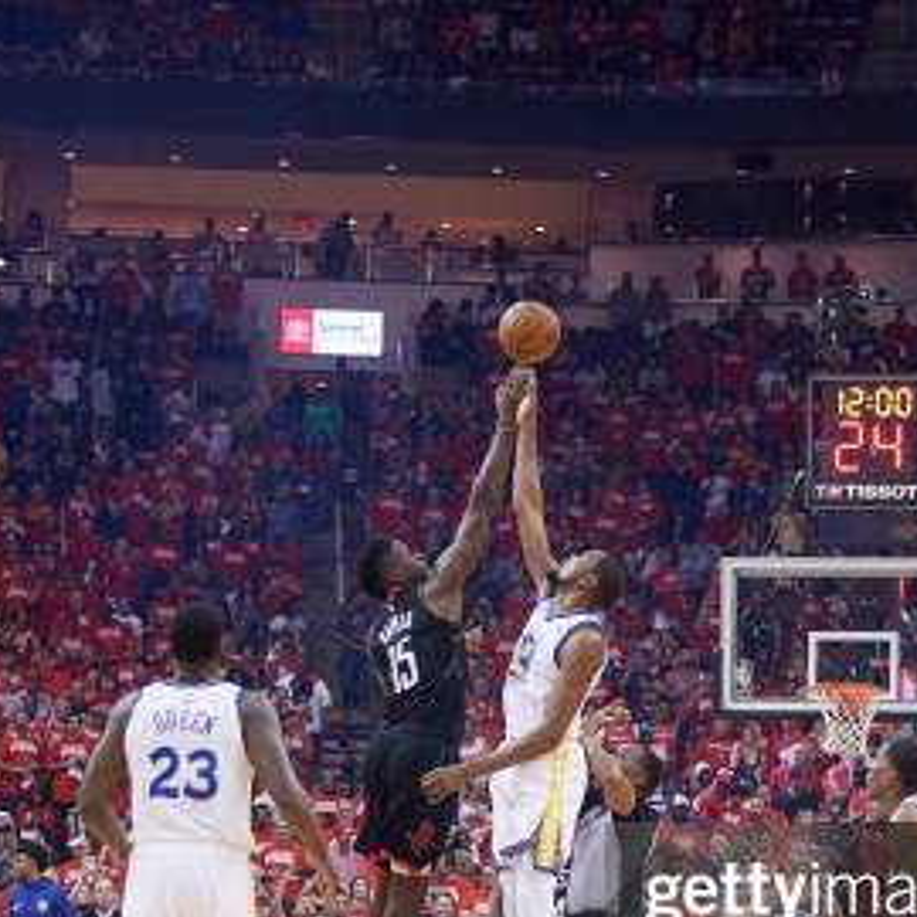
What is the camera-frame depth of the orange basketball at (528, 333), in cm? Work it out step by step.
Edge pixels: (528, 298), (528, 367)
Actual size across the line of sight: about 28.9 cm
Apparent size = 367 - 298 = 69 px
Focal length: about 2770 px
Distance = focal length * actual size / apparent size = 2770 * 28.9 / 69 = 1160.2 cm
